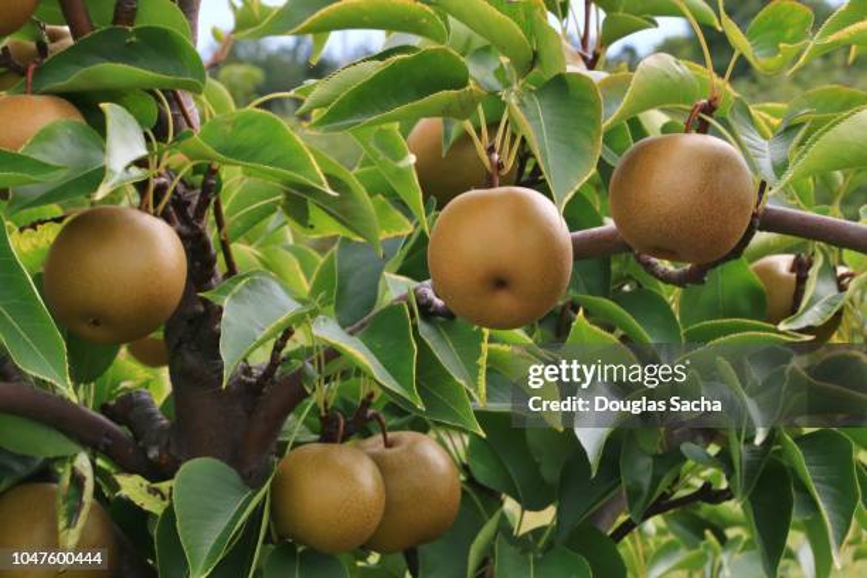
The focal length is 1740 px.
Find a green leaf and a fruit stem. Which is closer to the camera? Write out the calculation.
Green leaf: at (123, 63), depth: about 92.4 cm
Fruit stem: at (801, 278), depth: about 111.2 cm
Compare the depths: 92.4 < 111.2
Answer: green leaf
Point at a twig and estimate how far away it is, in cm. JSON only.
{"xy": [673, 505], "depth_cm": 110.2}
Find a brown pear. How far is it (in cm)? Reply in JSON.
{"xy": [500, 257], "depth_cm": 85.2}
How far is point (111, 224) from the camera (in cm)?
89.8
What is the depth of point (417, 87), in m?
0.86
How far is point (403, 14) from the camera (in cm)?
87.2
